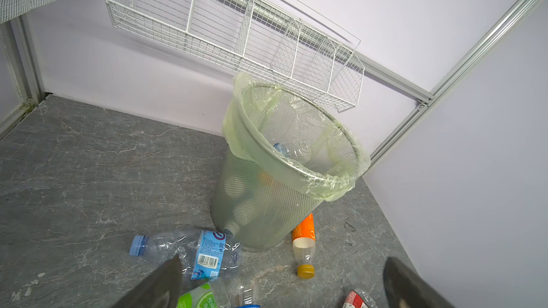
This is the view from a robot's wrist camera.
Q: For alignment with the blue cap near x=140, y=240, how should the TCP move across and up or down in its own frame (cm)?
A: In the gripper frame, pointing the fingers straight at the blue cap near x=140, y=240 calls for a shift of 24.0 cm to the left and 19.9 cm down.
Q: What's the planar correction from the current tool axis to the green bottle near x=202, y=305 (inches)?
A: Move 4.6 in to the left and 10.1 in down.
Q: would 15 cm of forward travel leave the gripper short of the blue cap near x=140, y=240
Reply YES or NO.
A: YES
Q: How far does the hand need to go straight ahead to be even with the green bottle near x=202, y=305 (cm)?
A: 12.9 cm ahead.
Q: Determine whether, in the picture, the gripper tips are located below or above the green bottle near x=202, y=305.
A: In the picture, the gripper tips are above the green bottle near x=202, y=305.
